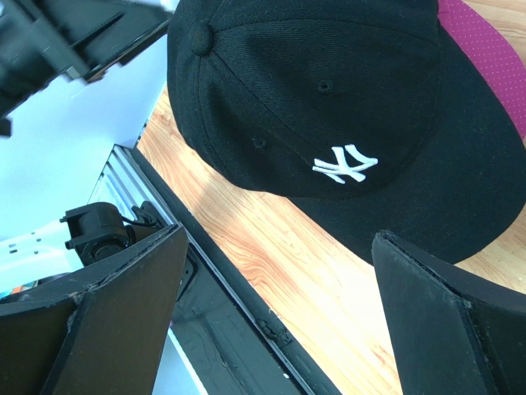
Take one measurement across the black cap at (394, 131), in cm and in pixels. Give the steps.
True size: about 21.0 cm
Opposite edges: (180, 131), (516, 131)
Apparent size = 516 - 180 = 336 px
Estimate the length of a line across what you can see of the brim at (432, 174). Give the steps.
True size: about 15.0 cm
Opposite edges: (360, 258), (498, 99)
Apparent size = sqrt((498 - 360)^2 + (258 - 99)^2) = 211 px
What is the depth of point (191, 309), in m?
0.528
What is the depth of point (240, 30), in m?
0.174
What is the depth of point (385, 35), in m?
0.184
